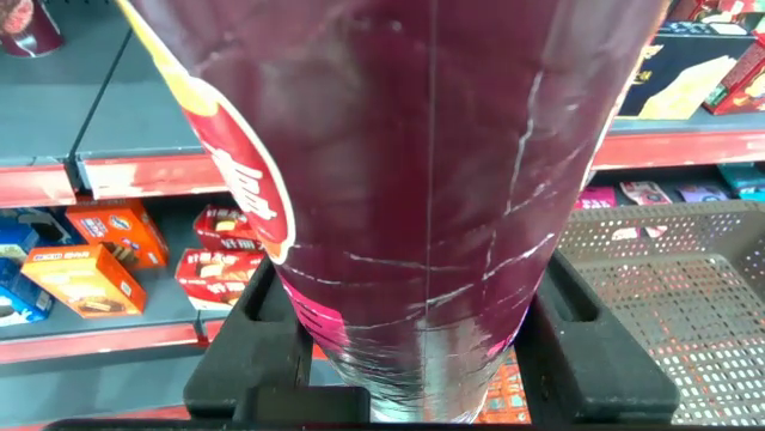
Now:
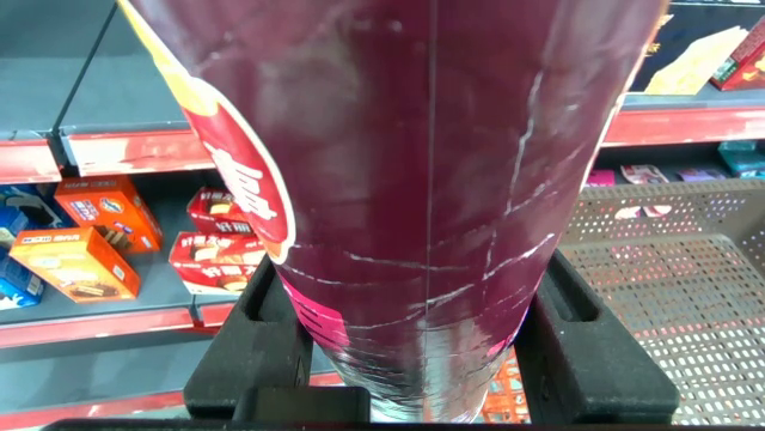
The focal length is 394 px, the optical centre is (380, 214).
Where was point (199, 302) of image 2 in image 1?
[203, 317]
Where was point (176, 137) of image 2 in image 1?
[186, 162]
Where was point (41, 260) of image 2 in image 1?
[51, 276]
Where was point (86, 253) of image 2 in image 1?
[95, 269]
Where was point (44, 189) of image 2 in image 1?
[56, 207]
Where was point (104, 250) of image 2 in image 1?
[112, 267]
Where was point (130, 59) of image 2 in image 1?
[143, 86]
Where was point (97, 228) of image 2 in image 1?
[105, 244]
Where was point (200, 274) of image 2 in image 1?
[205, 290]
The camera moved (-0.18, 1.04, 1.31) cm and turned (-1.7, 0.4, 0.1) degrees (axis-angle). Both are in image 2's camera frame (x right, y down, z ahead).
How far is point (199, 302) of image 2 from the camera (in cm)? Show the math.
Match in image 1: (203, 317)
Lens distortion: small
Without the rotation = (203, 317) rotated by (1.7, -0.4, -0.1) degrees = (201, 305)
Shift in y = 305 − 302 = 3 px, too small to triangulate
Estimated depth ≈ 69.0 cm
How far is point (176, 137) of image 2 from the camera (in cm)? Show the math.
Match in image 1: (186, 162)
Lens distortion: small
Without the rotation = (186, 162) rotated by (1.7, -0.4, -0.1) degrees = (182, 150)
Shift in y = 150 − 137 = 13 px
Pixels from centre = 150 − 214 = -64 px
Depth = (focal length × move down − pixels from centre × move ahead) / shift = (394 × 1.04 − (-64) × 1.31) / 13 = (409.76 − (-83.84)) / 13 = 493.6 / 13 = 38.0 cm
